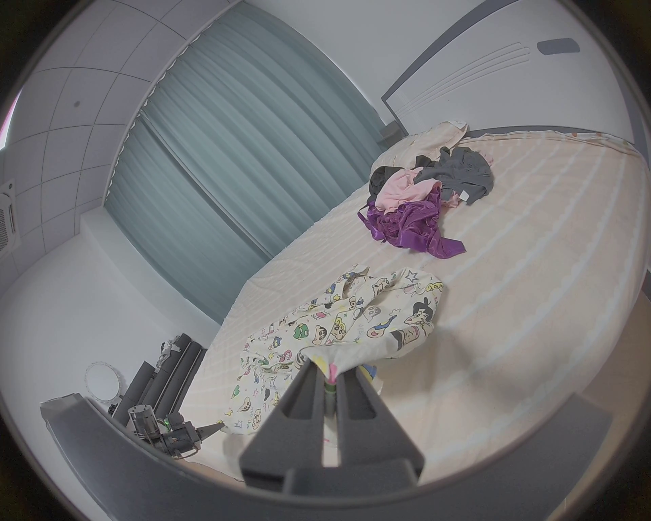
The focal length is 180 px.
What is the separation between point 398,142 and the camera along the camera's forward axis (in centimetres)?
112.9

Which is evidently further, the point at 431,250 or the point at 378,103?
the point at 378,103

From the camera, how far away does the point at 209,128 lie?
1.250 meters

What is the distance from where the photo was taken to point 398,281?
0.343m

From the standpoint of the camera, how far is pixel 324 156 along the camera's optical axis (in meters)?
1.446

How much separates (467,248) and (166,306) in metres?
2.965

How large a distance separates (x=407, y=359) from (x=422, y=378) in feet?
0.124

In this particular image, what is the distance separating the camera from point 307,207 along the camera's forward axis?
1656 millimetres

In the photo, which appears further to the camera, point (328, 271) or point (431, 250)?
point (328, 271)

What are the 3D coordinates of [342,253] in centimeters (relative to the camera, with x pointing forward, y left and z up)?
(64.4, -6.8, 2.5)

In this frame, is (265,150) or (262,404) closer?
(262,404)

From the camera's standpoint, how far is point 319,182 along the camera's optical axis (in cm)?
155.1

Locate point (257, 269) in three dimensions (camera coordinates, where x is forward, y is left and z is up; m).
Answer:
(1.954, 0.771, -0.104)

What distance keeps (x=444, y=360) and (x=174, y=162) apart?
2427mm

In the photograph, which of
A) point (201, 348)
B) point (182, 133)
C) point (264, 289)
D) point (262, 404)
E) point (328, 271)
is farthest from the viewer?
point (201, 348)

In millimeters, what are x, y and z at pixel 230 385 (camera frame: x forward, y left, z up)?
(481, 323, -427)

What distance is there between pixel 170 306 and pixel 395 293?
2816 millimetres

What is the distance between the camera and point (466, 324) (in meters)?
0.199

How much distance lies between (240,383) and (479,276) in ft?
2.118

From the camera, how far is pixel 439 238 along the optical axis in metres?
0.335

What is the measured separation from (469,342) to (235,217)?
1.952 metres

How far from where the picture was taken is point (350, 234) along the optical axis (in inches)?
28.78

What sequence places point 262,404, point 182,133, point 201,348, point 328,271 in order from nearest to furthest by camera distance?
1. point 262,404
2. point 328,271
3. point 182,133
4. point 201,348
